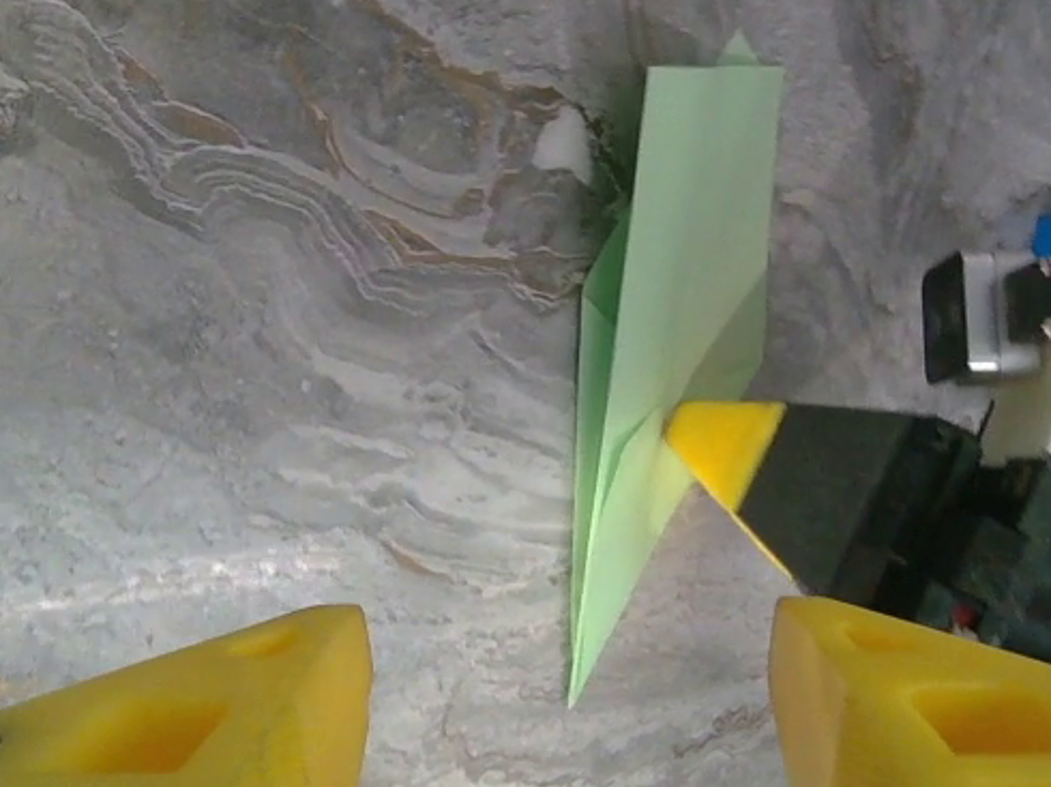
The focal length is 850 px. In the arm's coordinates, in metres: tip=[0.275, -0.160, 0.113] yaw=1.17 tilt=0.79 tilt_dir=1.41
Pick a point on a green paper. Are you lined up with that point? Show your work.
Green paper: at (674, 297)
Going straight down, the gripper lands at: (195, 408)
Gap right in the image ≈ 0.142 m
Gap up in the image ≈ -0.002 m
Image right, in the arm's axes = (cos(yaw), sin(yaw)) = (cos(1.17), sin(1.17)) = (0.390, 0.921)
Image up, in the arm's axes = (-sin(yaw), cos(yaw)) = (-0.921, 0.390)
Move = gap right × image right + gap up × image up = 0.142 × (0.390, 0.921) + (-0.002) × (-0.921, 0.390) = (0.057, 0.130) m
Goal = tip + move = (0.275, -0.160) + (0.057, 0.130) = (0.332, -0.030) m
Length of the move = √(0.057² + 0.130²) = 0.142 m
Lined up (within 0.02 m)? 0.142 ≥ 0.02, so no
